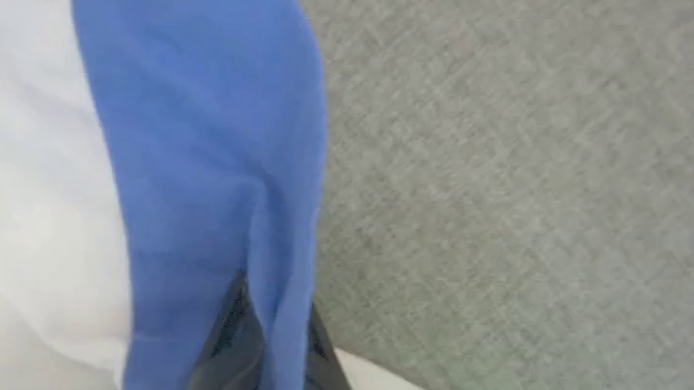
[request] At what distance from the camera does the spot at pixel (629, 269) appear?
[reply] Approximately 10.9 cm
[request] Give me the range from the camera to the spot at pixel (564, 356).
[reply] Approximately 10.3 cm
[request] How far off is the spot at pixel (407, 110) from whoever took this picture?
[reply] Approximately 10.2 cm
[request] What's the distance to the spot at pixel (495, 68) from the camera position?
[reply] Approximately 10.8 cm
